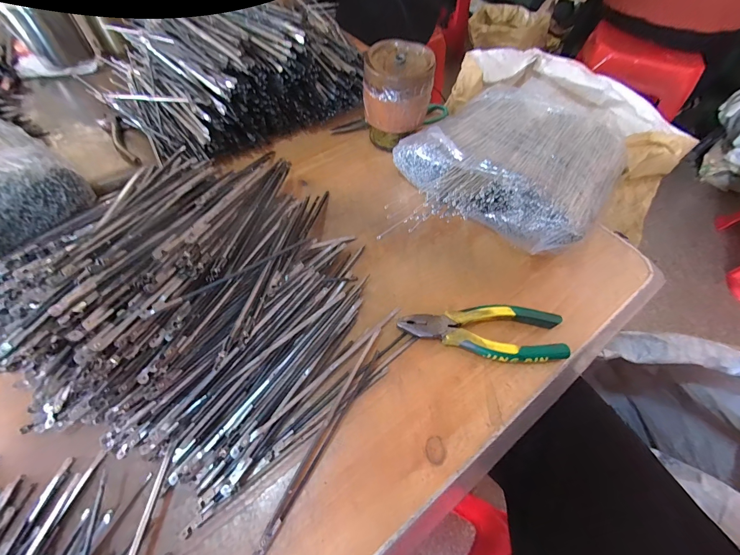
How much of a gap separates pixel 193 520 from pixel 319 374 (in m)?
0.133

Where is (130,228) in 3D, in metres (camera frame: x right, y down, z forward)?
(-0.193, -0.040, 0.260)

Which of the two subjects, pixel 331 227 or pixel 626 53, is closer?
pixel 331 227

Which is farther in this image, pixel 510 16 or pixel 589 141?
pixel 510 16

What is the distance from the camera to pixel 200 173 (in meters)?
0.334

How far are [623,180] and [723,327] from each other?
1.061 meters

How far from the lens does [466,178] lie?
0.350 m

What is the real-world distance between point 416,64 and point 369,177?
144mm

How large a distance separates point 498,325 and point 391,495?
0.179 metres

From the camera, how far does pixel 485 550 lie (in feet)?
1.390

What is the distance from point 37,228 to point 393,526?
0.450 meters

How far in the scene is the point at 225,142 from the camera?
415mm

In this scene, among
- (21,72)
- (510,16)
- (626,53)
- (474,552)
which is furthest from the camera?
(510,16)

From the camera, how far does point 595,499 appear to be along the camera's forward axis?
31.0 cm

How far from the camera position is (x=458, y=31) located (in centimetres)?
201.0

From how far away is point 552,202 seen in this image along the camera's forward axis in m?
0.315

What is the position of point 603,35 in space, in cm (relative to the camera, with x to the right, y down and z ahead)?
(79.3, -82.2, 109.4)

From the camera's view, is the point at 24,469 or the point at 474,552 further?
the point at 474,552

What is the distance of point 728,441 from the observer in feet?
1.846

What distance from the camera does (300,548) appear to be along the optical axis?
230 millimetres

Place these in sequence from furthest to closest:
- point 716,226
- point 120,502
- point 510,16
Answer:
point 510,16
point 716,226
point 120,502

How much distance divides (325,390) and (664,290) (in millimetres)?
1254

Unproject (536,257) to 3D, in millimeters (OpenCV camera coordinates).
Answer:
(191, -23, 369)
